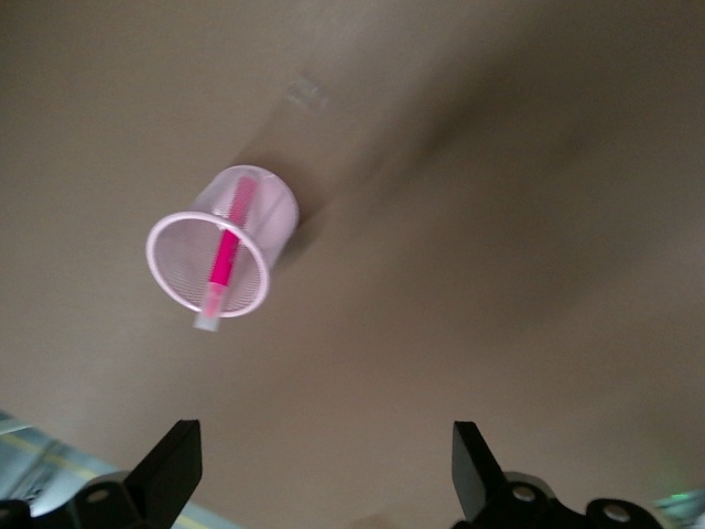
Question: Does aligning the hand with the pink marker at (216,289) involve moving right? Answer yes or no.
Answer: no

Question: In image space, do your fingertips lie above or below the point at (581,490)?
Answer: above

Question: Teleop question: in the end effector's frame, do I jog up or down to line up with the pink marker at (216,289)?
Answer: up

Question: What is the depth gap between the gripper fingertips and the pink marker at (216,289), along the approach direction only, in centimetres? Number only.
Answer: 15.8

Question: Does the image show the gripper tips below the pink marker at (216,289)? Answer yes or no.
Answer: yes

